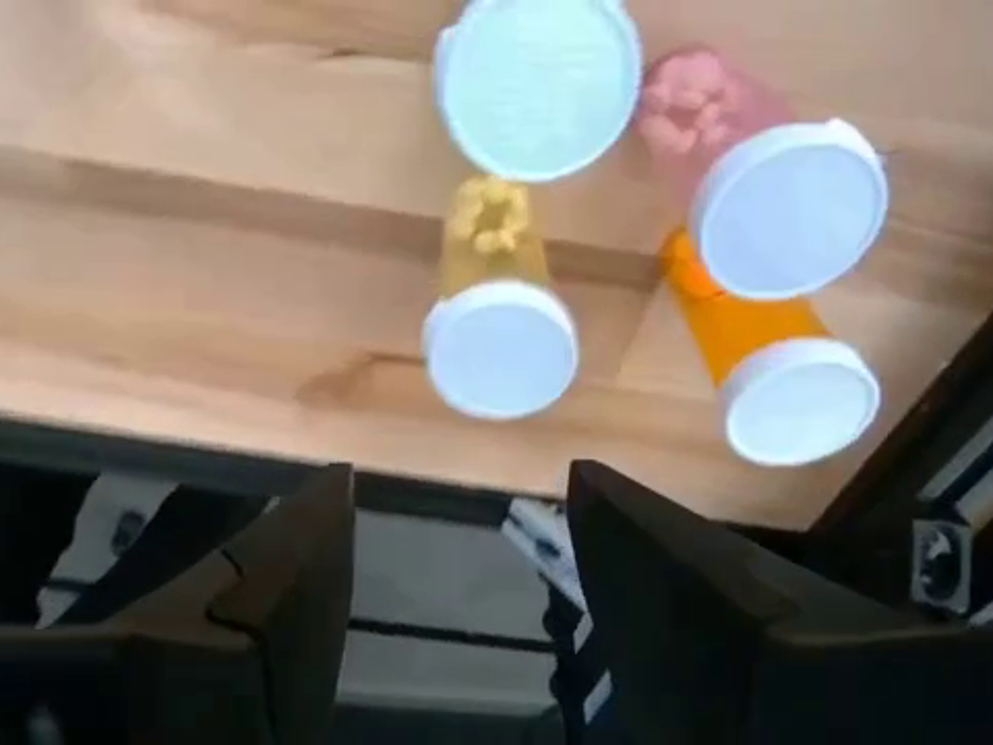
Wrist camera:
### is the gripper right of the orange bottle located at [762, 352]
no

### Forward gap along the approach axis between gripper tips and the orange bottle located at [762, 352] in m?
0.019

